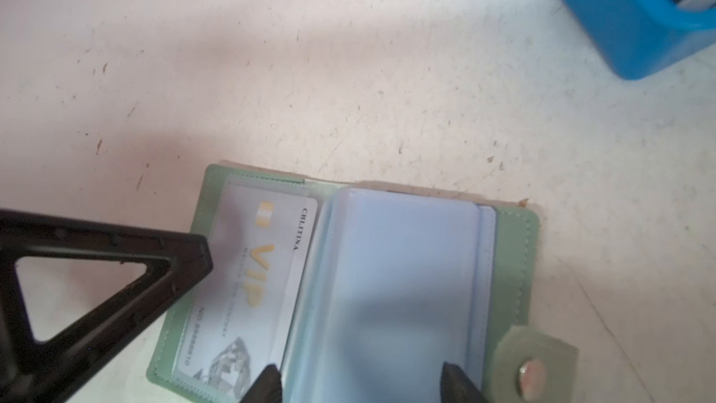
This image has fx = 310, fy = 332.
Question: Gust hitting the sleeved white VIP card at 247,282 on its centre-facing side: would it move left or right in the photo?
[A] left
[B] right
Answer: A

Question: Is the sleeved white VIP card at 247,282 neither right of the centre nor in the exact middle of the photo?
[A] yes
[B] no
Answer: A

